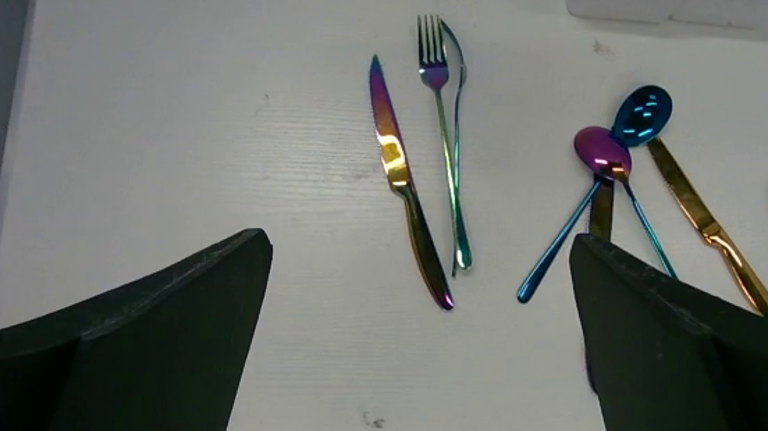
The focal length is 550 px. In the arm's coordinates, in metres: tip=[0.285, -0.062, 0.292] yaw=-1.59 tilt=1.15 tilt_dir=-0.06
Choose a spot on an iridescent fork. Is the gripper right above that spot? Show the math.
Iridescent fork: pixel (432, 47)
Where the gripper would land: (400, 296)
Error right in the picture ≈ 0.021 m
Error up in the picture ≈ 0.203 m
Picture right, in the arm's axes = (cos(yaw), sin(yaw)) = (cos(-1.59), sin(-1.59)) = (-0.019, -1.000)
Picture up, in the arm's axes = (-sin(yaw), cos(yaw)) = (1.000, -0.019)
Move = error right × picture right + error up × picture up = 0.021 × (-0.019, -1.000) + 0.203 × (1.000, -0.019) = (0.203, -0.025) m
Target = tip + move = (0.285, -0.062) + (0.203, -0.025) = (0.488, -0.087) m
Distance to move = √(0.203² + (-0.025)²) = 0.205 m
Lined up (within 0.02 m)? 0.205 ≥ 0.02, so no
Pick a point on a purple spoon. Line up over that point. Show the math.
Purple spoon: pixel (598, 148)
Where the gripper would land: (400, 296)
Error right in the picture ≈ 0.156 m
Error up in the picture ≈ 0.117 m
Picture right, in the arm's axes = (cos(yaw), sin(yaw)) = (cos(-1.59), sin(-1.59)) = (-0.019, -1.000)
Picture up, in the arm's axes = (-sin(yaw), cos(yaw)) = (1.000, -0.019)
Move = error right × picture right + error up × picture up = 0.156 × (-0.019, -1.000) + 0.117 × (1.000, -0.019) = (0.114, -0.158) m
Target = tip + move = (0.285, -0.062) + (0.114, -0.158) = (0.399, -0.220) m
Distance to move = √(0.114² + (-0.158)²) = 0.195 m
Lined up before moving (within 0.02 m)? 0.195 ≥ 0.02, so no
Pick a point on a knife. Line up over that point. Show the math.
Knife: pixel (394, 157)
Where the gripper would land: (400, 296)
Error right in the picture ≈ -0.008 m
Error up in the picture ≈ 0.110 m
Picture right, in the arm's axes = (cos(yaw), sin(yaw)) = (cos(-1.59), sin(-1.59)) = (-0.019, -1.000)
Picture up, in the arm's axes = (-sin(yaw), cos(yaw)) = (1.000, -0.019)
Move = error right × picture right + error up × picture up = -0.008 × (-0.019, -1.000) + 0.110 × (1.000, -0.019) = (0.110, 0.006) m
Target = tip + move = (0.285, -0.062) + (0.110, 0.006) = (0.395, -0.056) m
Distance to move = √(0.110² + 0.006²) = 0.110 m
Lined up before moving (within 0.02 m)? 0.110 ≥ 0.02, so no
